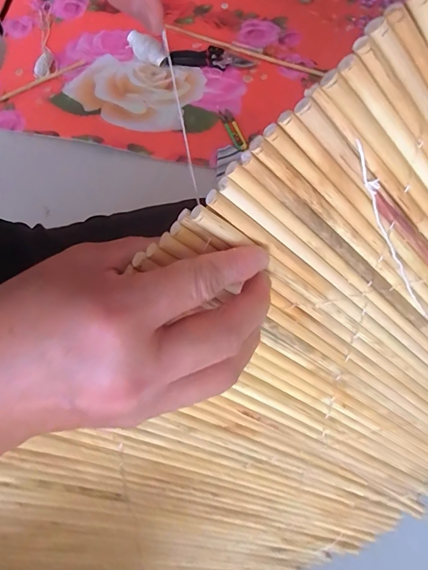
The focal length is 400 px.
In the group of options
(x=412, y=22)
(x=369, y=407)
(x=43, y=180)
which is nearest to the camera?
(x=412, y=22)

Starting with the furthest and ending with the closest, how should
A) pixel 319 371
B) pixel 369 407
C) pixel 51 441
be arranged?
pixel 369 407, pixel 319 371, pixel 51 441

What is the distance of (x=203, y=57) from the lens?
860 millimetres

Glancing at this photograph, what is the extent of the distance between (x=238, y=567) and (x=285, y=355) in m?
0.321

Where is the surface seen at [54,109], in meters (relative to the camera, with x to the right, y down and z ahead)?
(-0.356, -0.389, 0.821)

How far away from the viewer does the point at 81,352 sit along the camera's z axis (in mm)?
151

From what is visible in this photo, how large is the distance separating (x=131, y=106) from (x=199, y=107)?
0.493 ft

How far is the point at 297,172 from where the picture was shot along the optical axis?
0.180m

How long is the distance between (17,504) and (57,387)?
0.181m

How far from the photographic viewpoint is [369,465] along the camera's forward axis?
41.2 cm

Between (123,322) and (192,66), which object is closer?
(123,322)

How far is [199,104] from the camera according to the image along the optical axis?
828 millimetres

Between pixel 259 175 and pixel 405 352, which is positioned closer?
pixel 259 175

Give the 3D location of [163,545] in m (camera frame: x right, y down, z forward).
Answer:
(-0.045, 0.214, 0.407)

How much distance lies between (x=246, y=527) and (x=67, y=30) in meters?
1.043

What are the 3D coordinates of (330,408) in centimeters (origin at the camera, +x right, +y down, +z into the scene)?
(8.4, 8.4, 32.7)

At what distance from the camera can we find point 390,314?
27.0 cm

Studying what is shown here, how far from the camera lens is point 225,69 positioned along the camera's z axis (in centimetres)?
86.0

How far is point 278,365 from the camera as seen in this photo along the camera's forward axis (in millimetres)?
276

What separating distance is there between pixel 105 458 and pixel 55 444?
38mm

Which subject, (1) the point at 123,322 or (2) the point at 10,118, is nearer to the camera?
(1) the point at 123,322

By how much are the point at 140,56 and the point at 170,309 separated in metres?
0.891

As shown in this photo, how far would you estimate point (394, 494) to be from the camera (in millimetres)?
470
